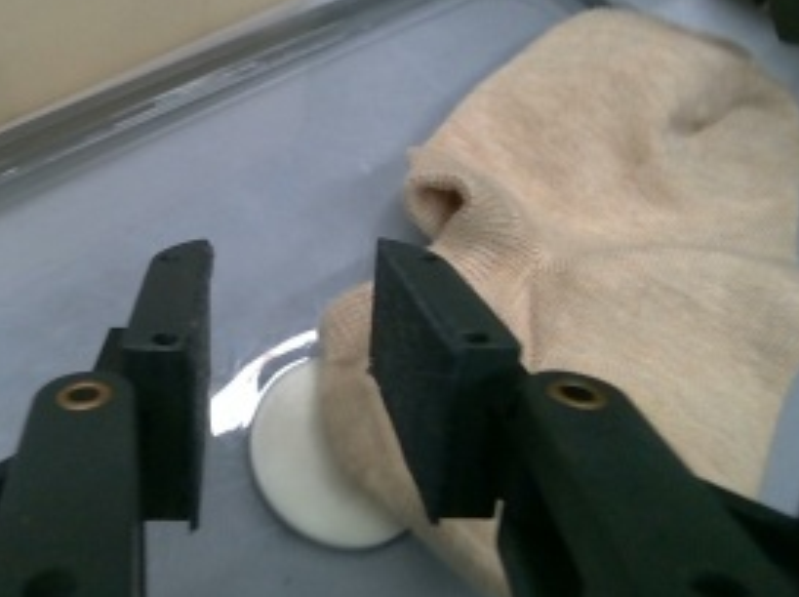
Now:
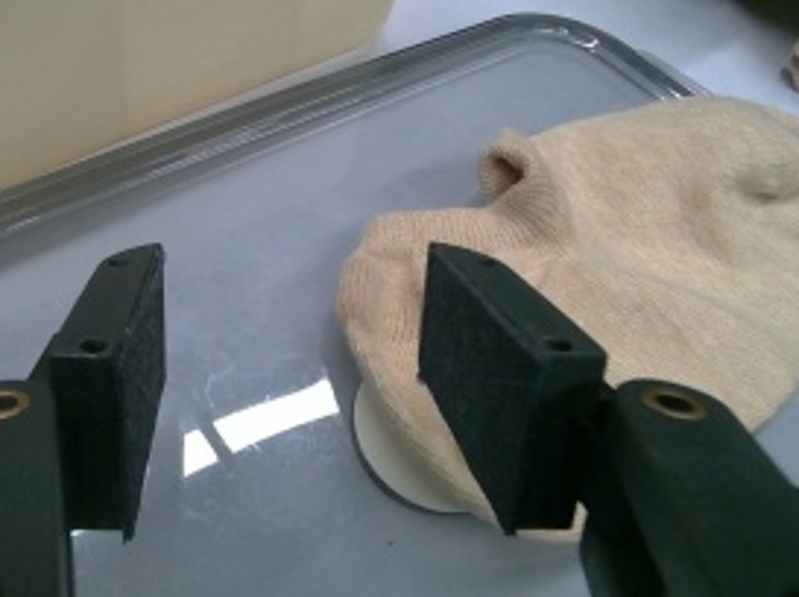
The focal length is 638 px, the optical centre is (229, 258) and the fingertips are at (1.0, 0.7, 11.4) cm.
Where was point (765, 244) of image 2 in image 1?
[708, 177]
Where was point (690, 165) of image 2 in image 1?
[620, 115]
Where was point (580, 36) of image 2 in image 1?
out of view
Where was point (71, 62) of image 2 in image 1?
out of view
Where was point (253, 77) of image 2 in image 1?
[166, 40]
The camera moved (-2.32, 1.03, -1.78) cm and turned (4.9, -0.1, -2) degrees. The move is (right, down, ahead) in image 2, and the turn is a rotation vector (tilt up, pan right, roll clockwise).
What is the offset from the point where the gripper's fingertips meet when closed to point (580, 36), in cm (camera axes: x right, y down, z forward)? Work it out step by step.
Same point in image 1: out of view, so can't triangulate
Estimated depth: about 22.1 cm
Right of the camera: about 12.3 cm
Down from the camera: about -7.8 cm
Offset = (right, down, depth) - fingertips = (12.3, -7.8, 22.1) - (1.0, 0.7, 11.4) = (11.3, -8.5, 10.7) cm
If I closed now, would that point be between the fingertips? no
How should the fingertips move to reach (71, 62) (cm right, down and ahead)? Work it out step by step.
Same point in image 1: out of view, so can't triangulate
Estimated depth: about 14.8 cm
Right of the camera = (x - centre x) * depth / focal length = (71 - 229) * 14.8 / 638 = -3.7 cm
Down from the camera = (y - centre y) * depth / focal length = (62 - 258) * 14.8 / 638 = -4.5 cm
Offset = (right, down, depth) - fingertips = (-3.7, -4.5, 14.8) - (1.0, 0.7, 11.4) = (-4.7, -5.2, 3.4) cm
If I closed now, would that point be between the fingertips? no
